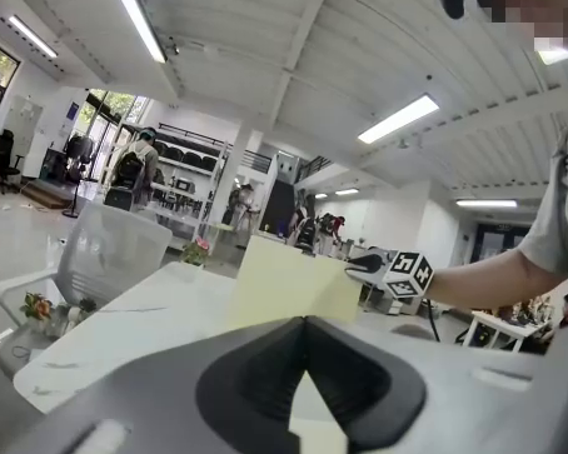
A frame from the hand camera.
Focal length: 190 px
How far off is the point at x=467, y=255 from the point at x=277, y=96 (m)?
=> Approximately 5.72 m.
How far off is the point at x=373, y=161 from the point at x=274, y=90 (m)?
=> Approximately 2.13 m.
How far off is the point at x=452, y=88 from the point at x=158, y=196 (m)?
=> Approximately 5.40 m.
